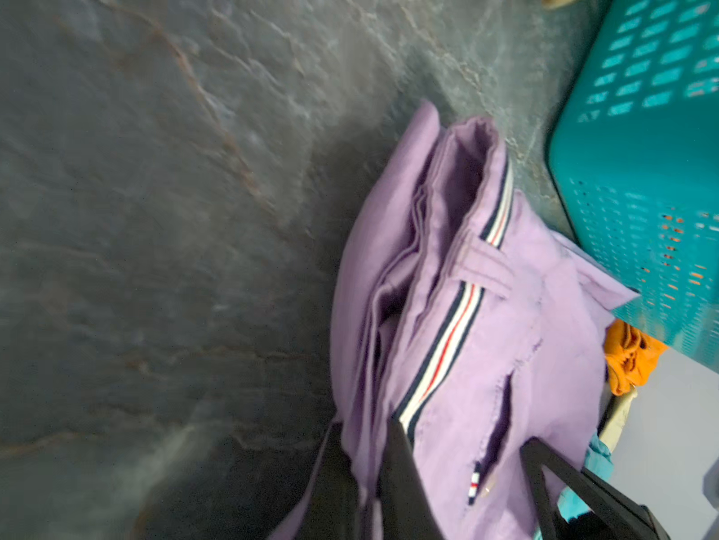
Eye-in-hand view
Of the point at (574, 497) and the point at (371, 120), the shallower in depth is the point at (371, 120).
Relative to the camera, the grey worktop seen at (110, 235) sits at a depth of 0.07 metres.
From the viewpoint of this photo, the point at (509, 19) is 0.13 metres away.
